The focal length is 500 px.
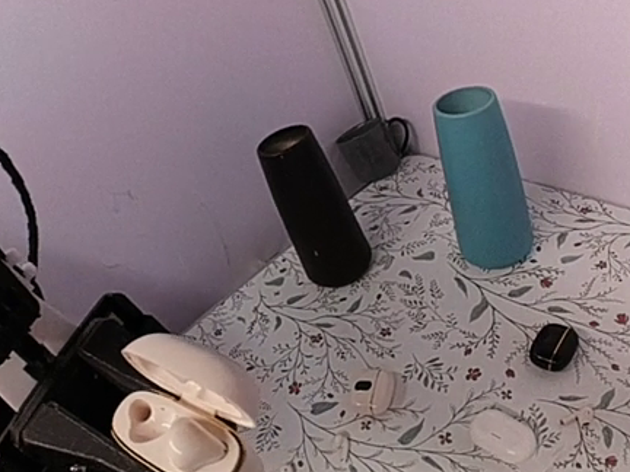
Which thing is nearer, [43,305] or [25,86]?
[43,305]

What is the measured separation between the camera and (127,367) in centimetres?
18.0

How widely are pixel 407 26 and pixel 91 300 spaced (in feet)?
2.068

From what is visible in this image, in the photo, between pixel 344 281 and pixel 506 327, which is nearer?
pixel 506 327

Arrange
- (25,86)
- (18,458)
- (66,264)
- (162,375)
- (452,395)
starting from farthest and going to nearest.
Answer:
(66,264), (25,86), (452,395), (18,458), (162,375)

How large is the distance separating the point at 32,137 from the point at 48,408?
0.532 m

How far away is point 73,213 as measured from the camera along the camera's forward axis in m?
0.648

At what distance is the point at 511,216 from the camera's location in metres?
0.546

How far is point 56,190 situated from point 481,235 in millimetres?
562

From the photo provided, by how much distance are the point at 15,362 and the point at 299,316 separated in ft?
1.586

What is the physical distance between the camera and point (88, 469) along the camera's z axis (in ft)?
0.591

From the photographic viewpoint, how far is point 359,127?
87.9cm

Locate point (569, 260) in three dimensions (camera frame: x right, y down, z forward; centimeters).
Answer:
(31.0, 2.7, 55.2)

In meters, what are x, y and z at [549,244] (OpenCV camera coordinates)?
(0.298, 0.008, 0.587)

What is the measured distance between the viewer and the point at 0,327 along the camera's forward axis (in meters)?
0.170

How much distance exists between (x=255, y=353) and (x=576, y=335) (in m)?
0.394

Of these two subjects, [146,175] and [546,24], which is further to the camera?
[146,175]

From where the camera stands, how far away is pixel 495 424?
0.406 m

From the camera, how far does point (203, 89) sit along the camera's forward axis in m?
0.716

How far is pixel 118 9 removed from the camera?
1.983 feet

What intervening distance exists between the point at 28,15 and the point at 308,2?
1.453ft

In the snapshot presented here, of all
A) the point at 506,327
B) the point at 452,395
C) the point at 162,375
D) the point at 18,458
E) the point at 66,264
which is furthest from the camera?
the point at 66,264

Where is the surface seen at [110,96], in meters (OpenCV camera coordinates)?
(-0.285, -0.194, 0.636)
